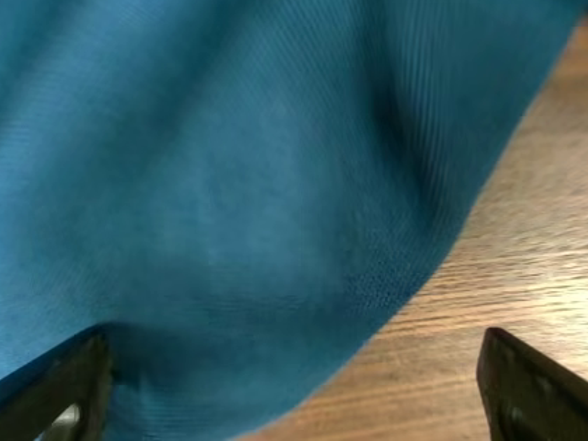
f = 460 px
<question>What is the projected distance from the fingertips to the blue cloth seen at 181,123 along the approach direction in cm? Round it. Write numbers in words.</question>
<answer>two centimetres</answer>
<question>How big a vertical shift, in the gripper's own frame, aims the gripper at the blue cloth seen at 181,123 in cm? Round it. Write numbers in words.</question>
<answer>up: four centimetres</answer>
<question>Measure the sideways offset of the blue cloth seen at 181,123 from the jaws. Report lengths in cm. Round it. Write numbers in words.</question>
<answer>left: two centimetres</answer>
